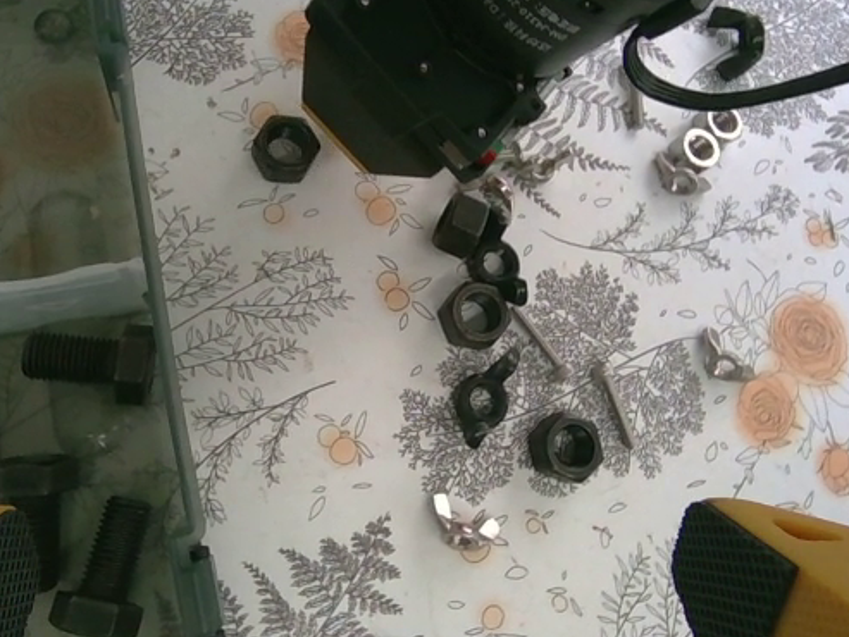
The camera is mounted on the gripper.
(1) On which side should I place a label so it sits over the lone black nut seen at (283, 147), right or left?
Solution: left
(2) After the wrist spins the camera half a turn around its viewing axis, where would the silvery wing nut seen at (470, 527) be relative to the lone black nut seen at (283, 147): left or right?
Solution: left
(3) Relative to the gripper, which way, right or left in the camera view, is the silvery wing nut seen at (470, 527)'s sideways misalignment?
Solution: right
